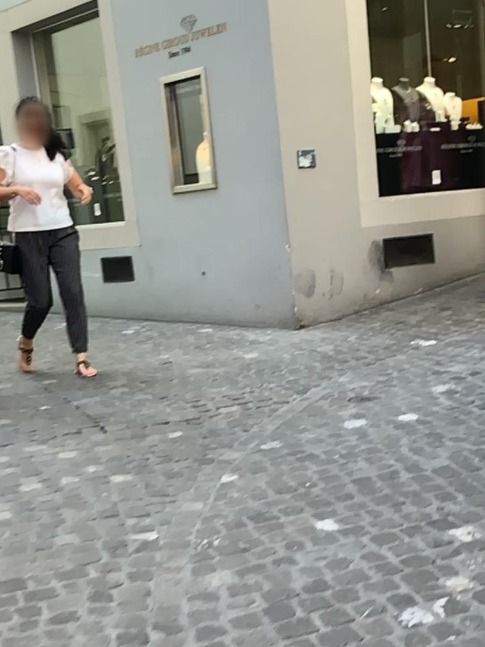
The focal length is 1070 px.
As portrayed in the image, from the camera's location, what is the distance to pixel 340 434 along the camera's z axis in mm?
4604

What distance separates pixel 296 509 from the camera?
148 inches

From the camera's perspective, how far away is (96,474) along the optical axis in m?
4.41

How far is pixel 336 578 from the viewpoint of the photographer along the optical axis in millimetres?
3122

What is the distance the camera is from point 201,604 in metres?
3.04

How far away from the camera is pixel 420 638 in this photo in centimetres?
270

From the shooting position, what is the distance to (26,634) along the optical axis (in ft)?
9.58
